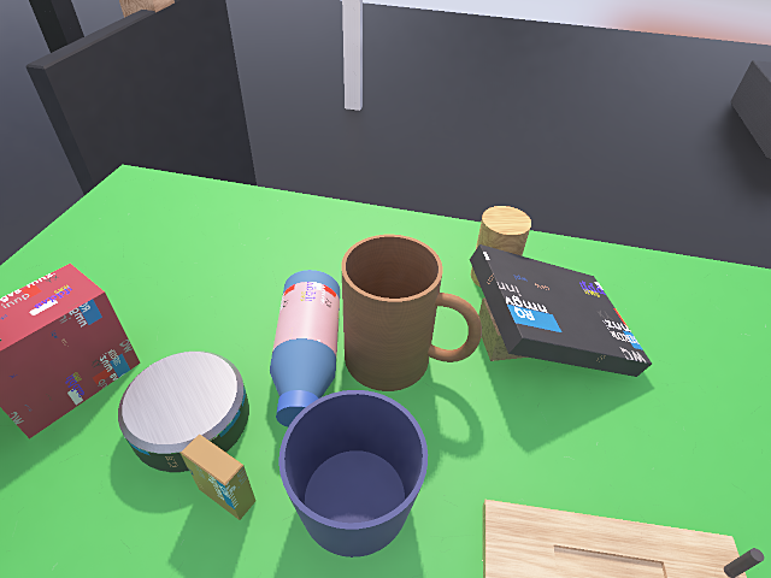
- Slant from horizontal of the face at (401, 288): 90°
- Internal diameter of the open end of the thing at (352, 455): 8 centimeters
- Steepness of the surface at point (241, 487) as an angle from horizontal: 90°
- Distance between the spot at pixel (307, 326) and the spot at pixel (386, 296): 8 centimeters
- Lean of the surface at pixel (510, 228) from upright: 89°
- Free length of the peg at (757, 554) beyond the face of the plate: 3 centimeters
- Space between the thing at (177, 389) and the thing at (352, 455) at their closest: 5 centimeters
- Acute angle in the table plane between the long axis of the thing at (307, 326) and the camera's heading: 3°
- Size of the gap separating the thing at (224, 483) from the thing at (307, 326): 5 centimeters
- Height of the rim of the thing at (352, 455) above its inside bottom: 6 centimeters
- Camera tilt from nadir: 46°
